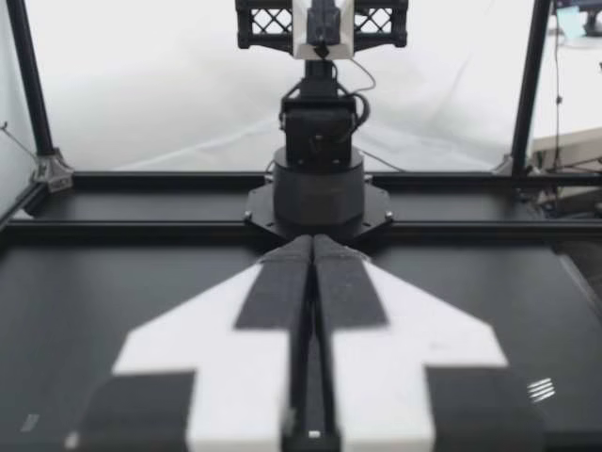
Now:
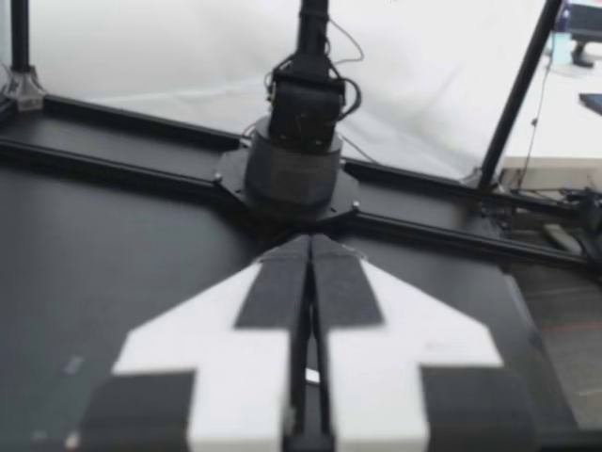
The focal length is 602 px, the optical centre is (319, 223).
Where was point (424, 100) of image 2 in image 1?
[439, 100]
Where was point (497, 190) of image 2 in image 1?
[532, 173]
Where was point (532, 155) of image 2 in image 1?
[561, 132]
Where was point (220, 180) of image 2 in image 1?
[250, 217]
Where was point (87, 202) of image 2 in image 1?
[126, 264]
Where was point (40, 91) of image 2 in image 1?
[68, 170]
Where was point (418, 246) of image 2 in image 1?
[460, 243]
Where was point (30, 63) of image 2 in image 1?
[54, 146]
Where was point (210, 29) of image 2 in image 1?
[216, 78]
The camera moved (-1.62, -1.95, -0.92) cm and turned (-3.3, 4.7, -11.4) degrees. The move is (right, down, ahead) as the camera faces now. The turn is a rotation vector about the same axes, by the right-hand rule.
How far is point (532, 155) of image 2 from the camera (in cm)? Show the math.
In image 1: (561, 132)
Lens distortion: small
Without the rotation = (561, 132) rotated by (3.3, -4.7, 11.4) degrees = (523, 144)
Disparity in y = 144 - 155 = -11 px
Pixels from centre = 144 - 223 = -79 px
Depth = (focal length * move down - pixels from centre * move ahead) / disparity = (602 * (-1.95) - (-79) * (-0.92)) / (-11) = (-1173.9 - 72.68) / (-11) = -1246.58 / (-11) = 113.3 cm
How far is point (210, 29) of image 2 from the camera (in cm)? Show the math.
In image 1: (216, 78)
Lens distortion: small
Without the rotation = (216, 78) rotated by (3.3, -4.7, 11.4) degrees = (198, 15)
Disparity in y = 15 - 29 = -14 px
Pixels from centre = 15 - 223 = -208 px
Depth = (focal length * move down - pixels from centre * move ahead) / disparity = (602 * (-1.95) - (-208) * (-0.92)) / (-14) = (-1173.9 - 191.36) / (-14) = -1365.26 / (-14) = 97.5 cm
